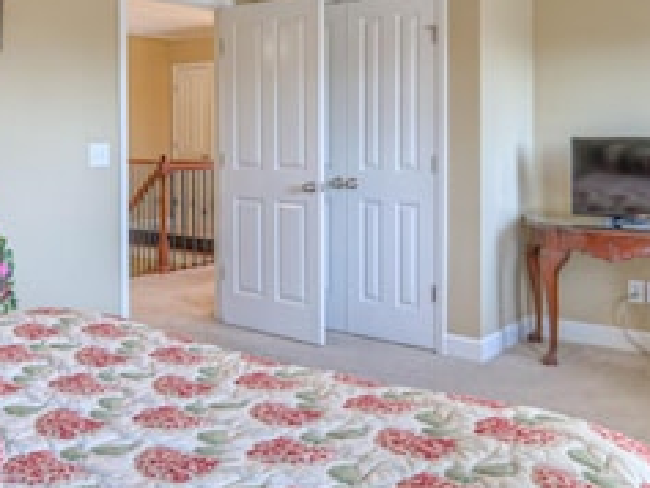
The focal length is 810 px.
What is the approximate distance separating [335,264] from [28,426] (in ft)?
11.0

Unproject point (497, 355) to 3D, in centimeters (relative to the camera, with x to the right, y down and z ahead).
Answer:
(92, 58, 457)

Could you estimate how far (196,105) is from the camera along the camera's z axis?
9103mm

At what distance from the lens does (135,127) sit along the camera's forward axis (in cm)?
922

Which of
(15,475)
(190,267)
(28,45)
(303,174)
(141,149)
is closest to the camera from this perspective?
(15,475)

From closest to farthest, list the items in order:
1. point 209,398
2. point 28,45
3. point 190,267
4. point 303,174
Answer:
point 209,398
point 28,45
point 303,174
point 190,267

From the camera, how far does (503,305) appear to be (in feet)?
15.3

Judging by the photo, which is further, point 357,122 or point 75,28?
point 357,122

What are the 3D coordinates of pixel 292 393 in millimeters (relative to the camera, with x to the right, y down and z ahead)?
(-82, 337, 1940)

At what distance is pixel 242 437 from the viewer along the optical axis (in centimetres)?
168

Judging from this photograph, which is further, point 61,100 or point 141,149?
point 141,149

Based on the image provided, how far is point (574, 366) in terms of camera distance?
14.4ft

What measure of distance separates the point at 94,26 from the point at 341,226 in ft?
6.14

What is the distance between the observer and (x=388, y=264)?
4.77 m

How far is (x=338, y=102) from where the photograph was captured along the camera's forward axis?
190 inches

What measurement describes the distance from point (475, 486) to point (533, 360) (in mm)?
3129

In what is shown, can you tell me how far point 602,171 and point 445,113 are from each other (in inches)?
34.1

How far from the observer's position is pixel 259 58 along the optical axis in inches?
186

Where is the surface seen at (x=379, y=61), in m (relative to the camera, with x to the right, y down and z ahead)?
(0.31, -1.06, 4.61)

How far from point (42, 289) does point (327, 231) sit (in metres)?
1.74

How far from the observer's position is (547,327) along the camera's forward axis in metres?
4.87

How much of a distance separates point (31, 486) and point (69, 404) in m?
0.40

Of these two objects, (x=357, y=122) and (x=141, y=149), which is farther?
(x=141, y=149)
